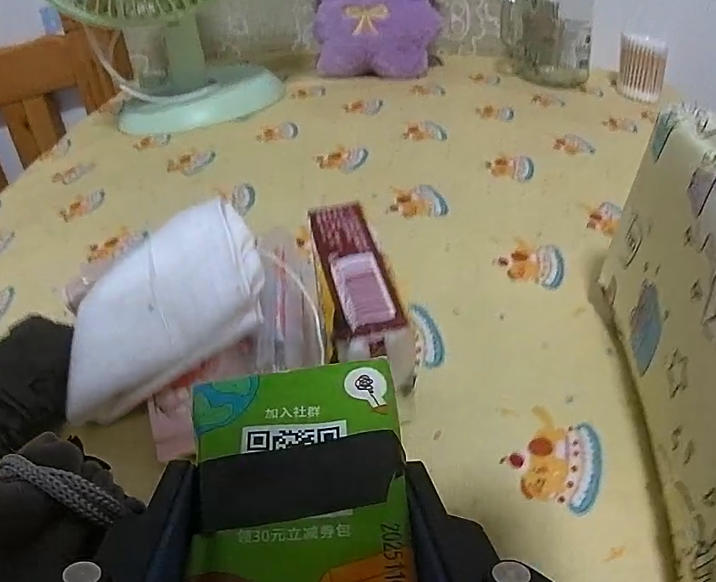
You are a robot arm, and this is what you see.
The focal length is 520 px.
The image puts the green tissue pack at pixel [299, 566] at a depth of 9 cm.
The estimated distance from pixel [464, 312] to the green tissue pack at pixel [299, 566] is 16 cm.
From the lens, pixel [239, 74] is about 51 cm away.
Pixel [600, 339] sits 21 cm from the camera.
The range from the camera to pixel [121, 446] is 17 cm.
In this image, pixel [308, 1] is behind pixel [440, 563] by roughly 50 cm.
